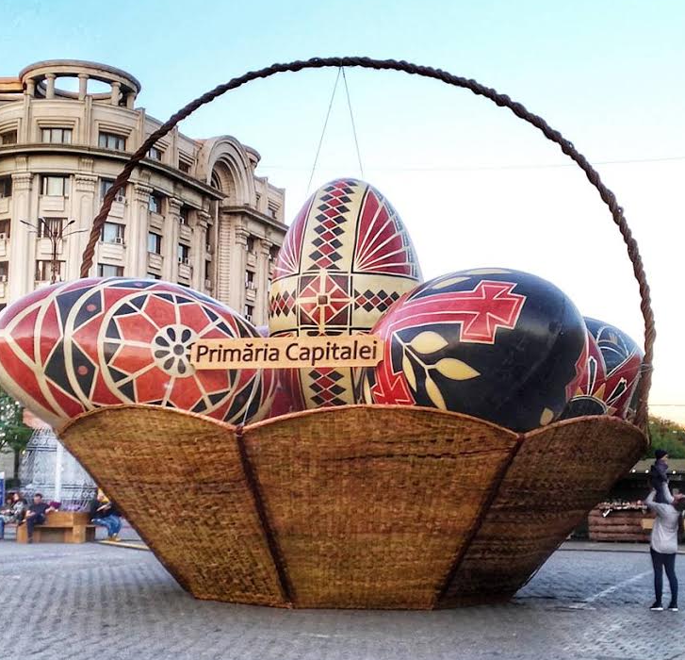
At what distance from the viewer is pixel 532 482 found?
10.2m

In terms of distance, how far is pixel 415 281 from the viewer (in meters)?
11.6

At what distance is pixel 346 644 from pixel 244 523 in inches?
80.4

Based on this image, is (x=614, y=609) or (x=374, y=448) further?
(x=614, y=609)

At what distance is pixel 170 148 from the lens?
6522 centimetres

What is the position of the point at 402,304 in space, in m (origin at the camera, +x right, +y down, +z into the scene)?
(0.56, -0.24, 10.03)

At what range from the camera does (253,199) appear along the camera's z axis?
73815 millimetres

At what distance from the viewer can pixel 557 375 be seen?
965 cm

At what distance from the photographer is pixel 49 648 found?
8.22 m

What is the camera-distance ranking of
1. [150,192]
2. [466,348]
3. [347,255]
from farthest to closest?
[150,192], [347,255], [466,348]

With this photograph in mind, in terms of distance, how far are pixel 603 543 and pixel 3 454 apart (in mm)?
40166

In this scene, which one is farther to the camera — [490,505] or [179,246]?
[179,246]

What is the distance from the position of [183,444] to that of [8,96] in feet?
217

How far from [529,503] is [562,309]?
2.00m

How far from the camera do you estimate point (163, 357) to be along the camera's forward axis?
34.0 ft

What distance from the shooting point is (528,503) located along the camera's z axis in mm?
10383

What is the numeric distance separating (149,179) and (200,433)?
181 ft

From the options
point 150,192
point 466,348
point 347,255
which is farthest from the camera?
point 150,192

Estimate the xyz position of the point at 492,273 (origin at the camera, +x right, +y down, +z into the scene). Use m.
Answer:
(1.36, -0.51, 9.85)

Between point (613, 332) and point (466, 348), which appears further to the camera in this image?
point (613, 332)

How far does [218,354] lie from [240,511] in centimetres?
148

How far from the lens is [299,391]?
432 inches

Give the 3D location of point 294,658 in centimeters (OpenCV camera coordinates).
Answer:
(-35, 238, 780)
